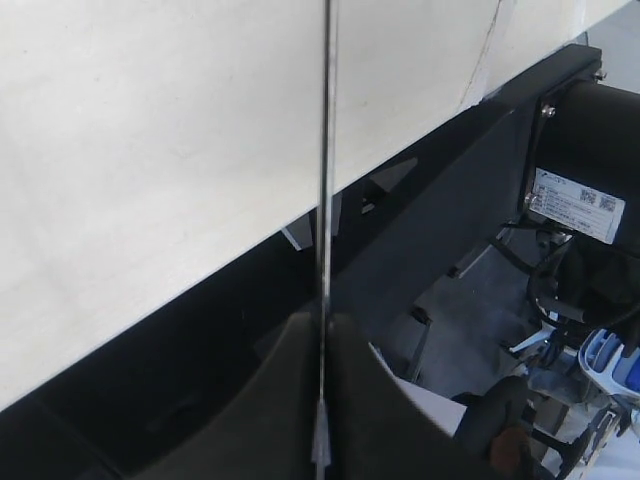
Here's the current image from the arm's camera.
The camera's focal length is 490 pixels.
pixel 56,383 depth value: 11.1 inches
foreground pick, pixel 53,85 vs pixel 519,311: pixel 53,85
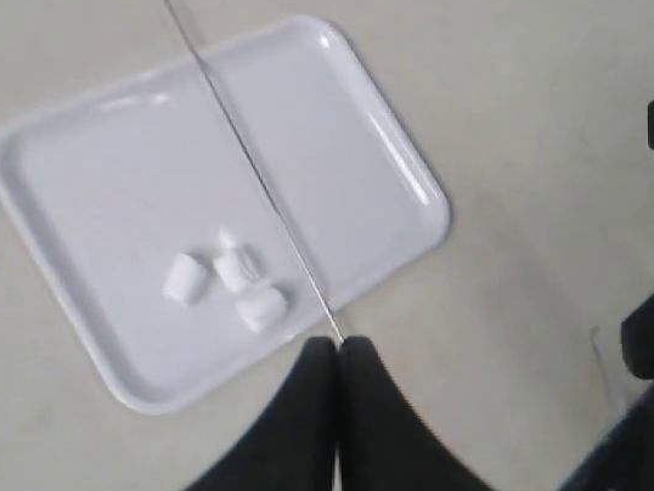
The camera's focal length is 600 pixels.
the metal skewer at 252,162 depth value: 16.3 inches
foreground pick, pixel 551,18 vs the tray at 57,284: the tray at 57,284
